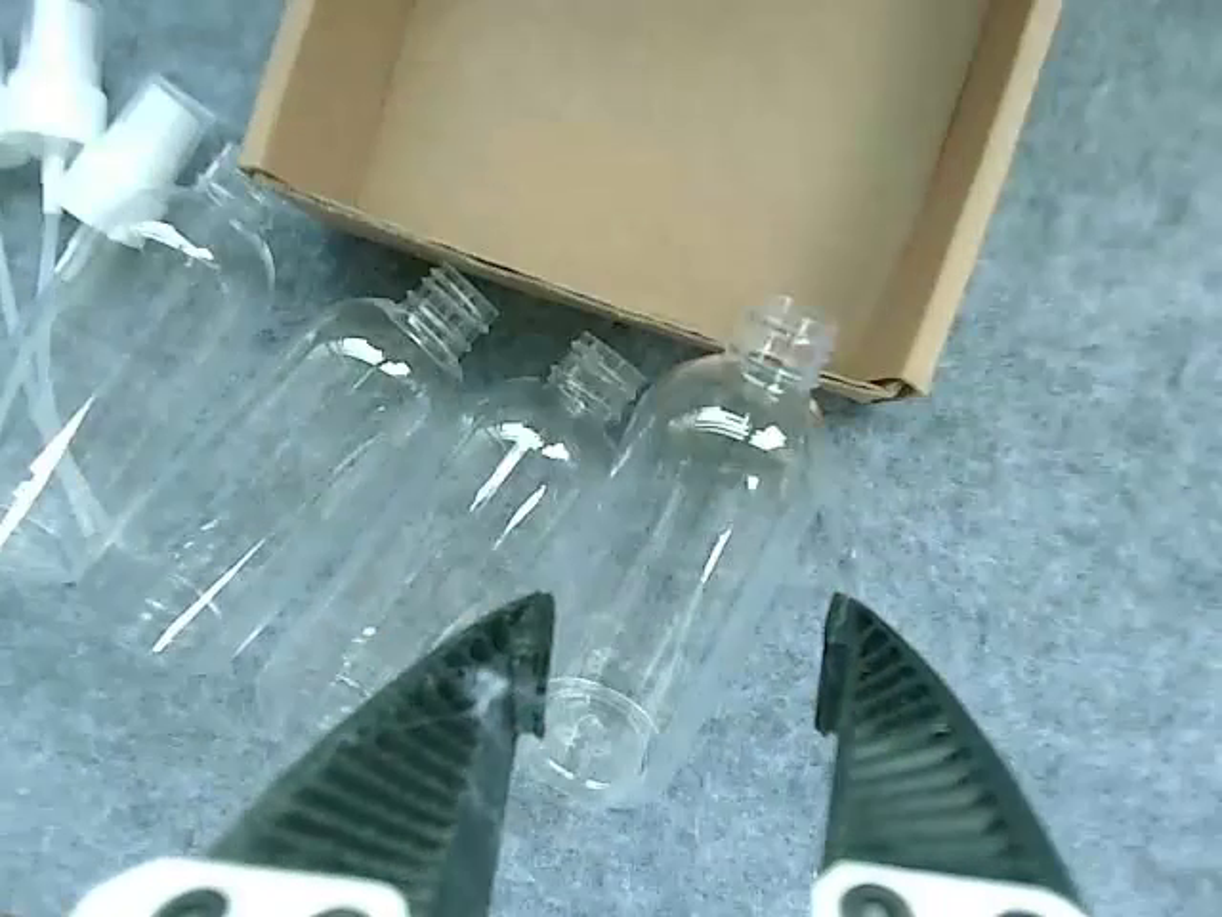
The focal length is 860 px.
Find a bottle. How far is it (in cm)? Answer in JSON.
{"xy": [707, 505], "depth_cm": 17.0}
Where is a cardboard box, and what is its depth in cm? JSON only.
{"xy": [659, 163], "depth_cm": 21.6}
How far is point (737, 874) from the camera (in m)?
0.211
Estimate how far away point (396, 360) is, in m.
0.195
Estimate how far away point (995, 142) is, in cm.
16.8
